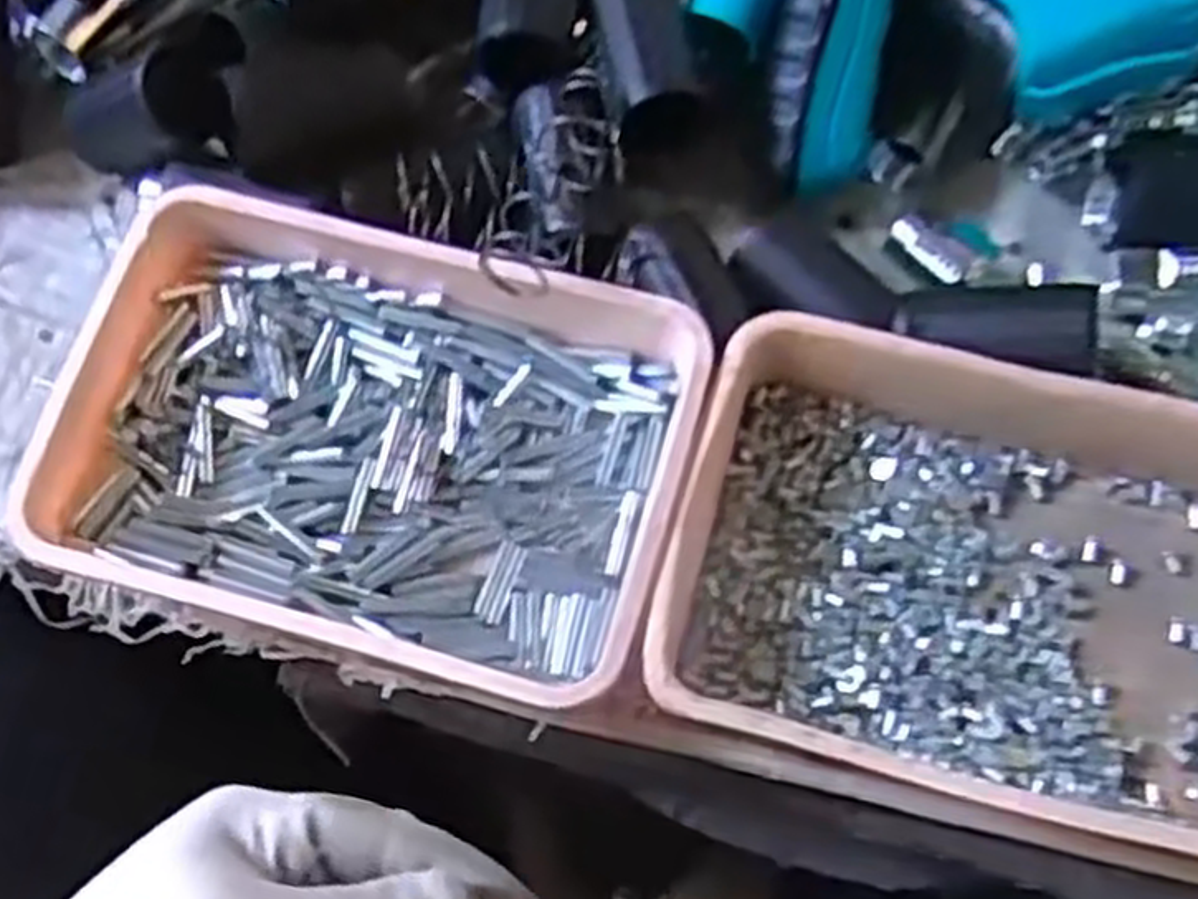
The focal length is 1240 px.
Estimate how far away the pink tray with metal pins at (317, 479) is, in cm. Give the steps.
Opposite edges: (58, 377), (670, 533)
True span ≈ 20.5 cm
Apparent span = √((670 − 58)² + (533 − 377)²) = 632 px
Distance = focal length × true span / apparent span = 1240 × 20.5 / 632 = 40.2 cm
